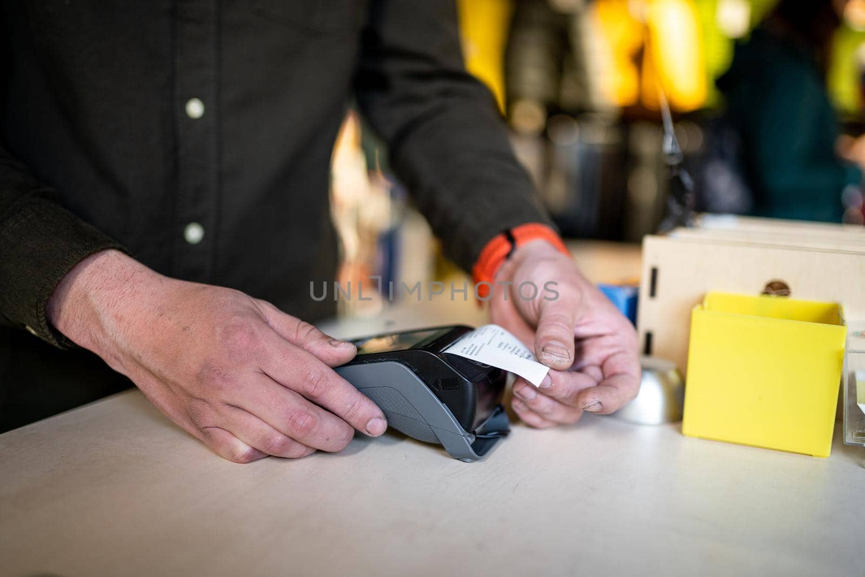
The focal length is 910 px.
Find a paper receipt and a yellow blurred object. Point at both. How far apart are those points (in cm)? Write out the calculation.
Paper receipt: at (499, 352), depth ≈ 53.6 cm
Yellow blurred object: at (765, 372), depth ≈ 52.8 cm
Difference in the image plane ≈ 15.5 cm
Depth difference = 53.6 - 52.8 = 0.8 cm
Distance = √(difference in the image plane² + depth difference²) = √(15.5² + 0.8²) = 15.5 cm
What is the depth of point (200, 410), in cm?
49.8
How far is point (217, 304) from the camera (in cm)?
49.9
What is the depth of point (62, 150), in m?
0.63
